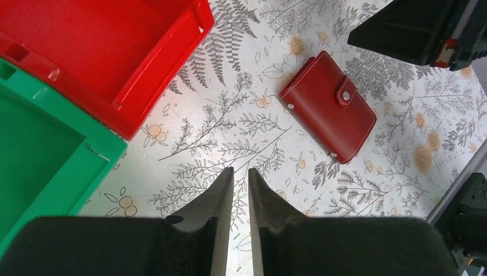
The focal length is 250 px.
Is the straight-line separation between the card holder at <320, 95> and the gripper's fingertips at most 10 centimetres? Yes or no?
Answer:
no
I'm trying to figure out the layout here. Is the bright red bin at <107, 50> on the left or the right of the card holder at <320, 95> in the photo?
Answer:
left
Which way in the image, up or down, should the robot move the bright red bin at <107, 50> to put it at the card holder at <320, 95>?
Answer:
down
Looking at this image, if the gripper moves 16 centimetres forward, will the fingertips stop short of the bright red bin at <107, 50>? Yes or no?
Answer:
no
